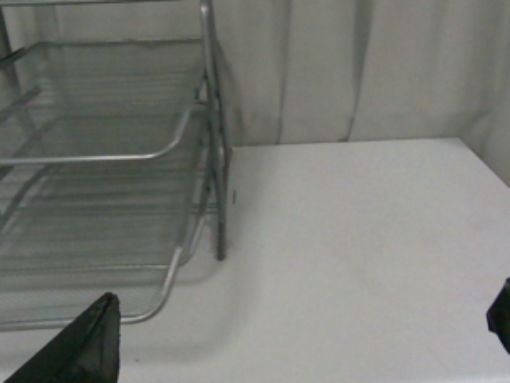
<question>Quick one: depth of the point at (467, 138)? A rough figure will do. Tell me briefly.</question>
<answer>Roughly 763 millimetres.</answer>
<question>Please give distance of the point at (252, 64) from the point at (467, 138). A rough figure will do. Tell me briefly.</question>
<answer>Around 376 millimetres.</answer>
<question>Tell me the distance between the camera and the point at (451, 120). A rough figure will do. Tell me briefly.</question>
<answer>758 millimetres, roughly.</answer>
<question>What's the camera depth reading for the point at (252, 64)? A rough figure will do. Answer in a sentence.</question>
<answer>I'd estimate 693 millimetres.</answer>
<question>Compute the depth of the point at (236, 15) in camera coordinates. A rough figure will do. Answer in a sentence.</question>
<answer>Its depth is about 653 millimetres.</answer>
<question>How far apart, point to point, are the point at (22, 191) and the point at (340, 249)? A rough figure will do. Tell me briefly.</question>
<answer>Roughly 440 millimetres.</answer>
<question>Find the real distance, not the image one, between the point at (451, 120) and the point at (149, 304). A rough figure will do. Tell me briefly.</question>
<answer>Somewhere around 604 millimetres.</answer>
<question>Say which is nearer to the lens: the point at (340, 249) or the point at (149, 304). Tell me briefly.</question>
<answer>the point at (149, 304)</answer>
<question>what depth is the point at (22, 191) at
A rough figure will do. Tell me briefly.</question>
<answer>Somewhere near 642 millimetres.</answer>
